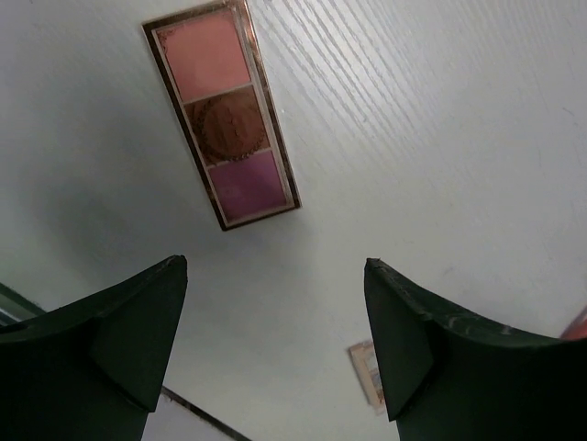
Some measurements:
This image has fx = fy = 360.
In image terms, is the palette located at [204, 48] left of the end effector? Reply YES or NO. YES.
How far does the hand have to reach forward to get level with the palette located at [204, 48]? Around 0.085 m to go.
